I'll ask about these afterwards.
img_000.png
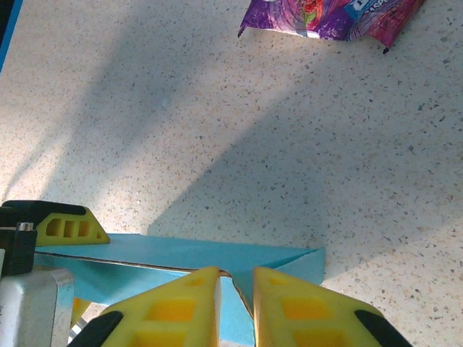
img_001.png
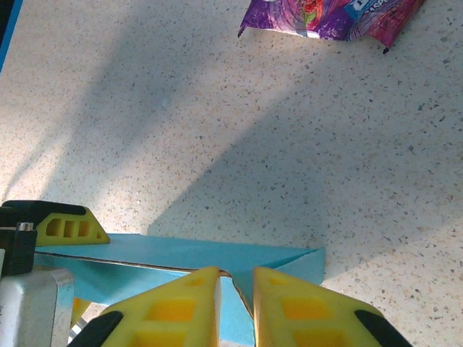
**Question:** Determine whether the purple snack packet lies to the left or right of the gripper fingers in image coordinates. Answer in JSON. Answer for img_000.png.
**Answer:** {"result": "right"}

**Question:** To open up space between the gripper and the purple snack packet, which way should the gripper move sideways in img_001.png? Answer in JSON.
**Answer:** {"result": "left"}

